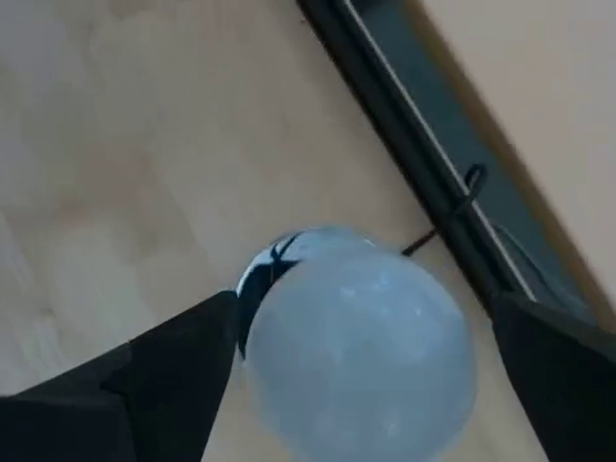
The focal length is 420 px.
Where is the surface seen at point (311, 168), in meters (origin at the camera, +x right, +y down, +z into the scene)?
(0.002, -0.036, 0.244)

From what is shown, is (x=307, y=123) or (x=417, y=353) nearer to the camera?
(x=417, y=353)

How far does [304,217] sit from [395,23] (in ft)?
0.454

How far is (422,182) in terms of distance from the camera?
0.239m

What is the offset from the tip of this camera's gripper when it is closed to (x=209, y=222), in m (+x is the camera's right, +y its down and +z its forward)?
(-0.070, -0.023, 0.127)

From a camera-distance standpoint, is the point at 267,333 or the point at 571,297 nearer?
the point at 267,333

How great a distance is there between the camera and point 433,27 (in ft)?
0.843

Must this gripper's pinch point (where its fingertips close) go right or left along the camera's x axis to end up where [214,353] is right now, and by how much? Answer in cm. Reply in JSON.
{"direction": "left", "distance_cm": 3.5}

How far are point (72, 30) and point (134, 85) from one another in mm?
48

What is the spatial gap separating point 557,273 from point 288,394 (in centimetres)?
21.8

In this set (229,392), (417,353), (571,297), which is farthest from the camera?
(571,297)

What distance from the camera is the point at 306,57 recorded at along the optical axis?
0.252 meters

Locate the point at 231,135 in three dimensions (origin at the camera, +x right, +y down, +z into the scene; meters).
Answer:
(-0.044, -0.055, 0.243)

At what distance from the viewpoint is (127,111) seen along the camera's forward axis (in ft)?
0.788

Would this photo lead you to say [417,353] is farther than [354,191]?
No

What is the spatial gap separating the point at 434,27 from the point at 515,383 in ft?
0.764

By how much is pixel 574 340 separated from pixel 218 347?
0.230ft

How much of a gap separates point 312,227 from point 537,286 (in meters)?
0.139

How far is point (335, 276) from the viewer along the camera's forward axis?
11.1 centimetres

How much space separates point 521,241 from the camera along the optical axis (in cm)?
24.6

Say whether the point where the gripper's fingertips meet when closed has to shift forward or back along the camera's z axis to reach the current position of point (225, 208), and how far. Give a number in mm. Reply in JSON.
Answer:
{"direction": "forward", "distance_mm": 129}

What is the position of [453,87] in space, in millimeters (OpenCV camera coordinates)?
(93, -91, 261)

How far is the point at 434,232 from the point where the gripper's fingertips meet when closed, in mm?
150

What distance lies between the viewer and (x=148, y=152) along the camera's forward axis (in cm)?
23.8

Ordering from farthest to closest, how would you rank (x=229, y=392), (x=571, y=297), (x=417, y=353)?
(x=571, y=297)
(x=229, y=392)
(x=417, y=353)

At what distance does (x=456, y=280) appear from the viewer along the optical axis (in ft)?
0.795

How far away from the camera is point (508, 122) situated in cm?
25.1
